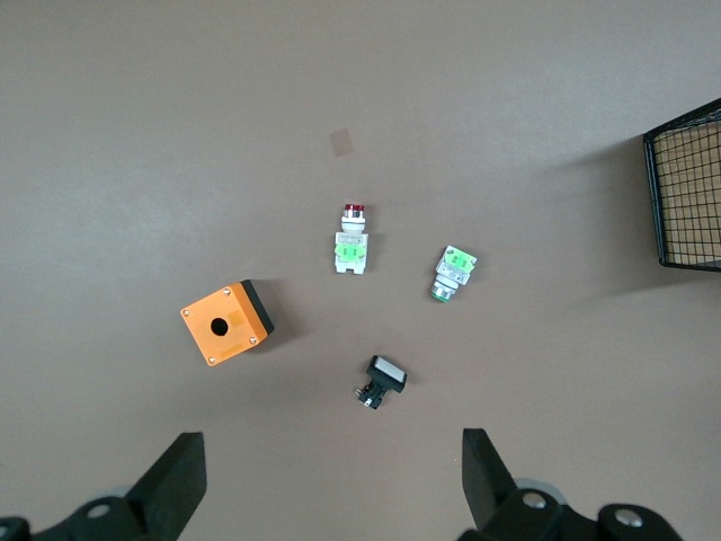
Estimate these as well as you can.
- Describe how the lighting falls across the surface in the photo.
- The lighting is soft and somewhat dim, with gentle shadows falling to the right of the objects.
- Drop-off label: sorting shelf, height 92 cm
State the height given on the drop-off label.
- 92 cm
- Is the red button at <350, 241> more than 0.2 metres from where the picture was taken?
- Yes.
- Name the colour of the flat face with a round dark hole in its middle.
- That face is orange.
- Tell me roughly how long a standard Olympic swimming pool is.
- An Olympic swimming pool is 50 metres long.
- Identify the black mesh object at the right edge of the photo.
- It looks like a wire basket with a black frame.
